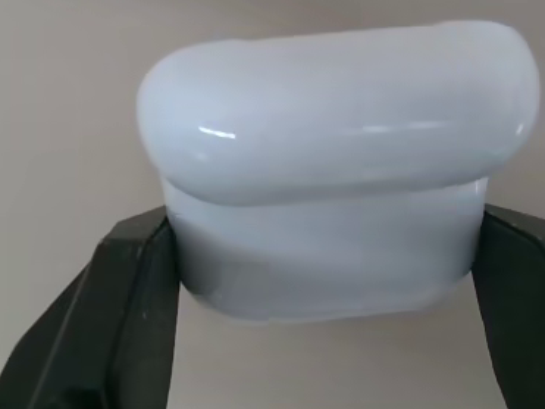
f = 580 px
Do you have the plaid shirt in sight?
nope

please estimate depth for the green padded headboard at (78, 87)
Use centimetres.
I can't see the green padded headboard here.

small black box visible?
nope

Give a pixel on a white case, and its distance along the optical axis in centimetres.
(334, 169), 7.2 cm

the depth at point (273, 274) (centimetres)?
Point (273, 274) appears at a camera distance of 8.7 cm.

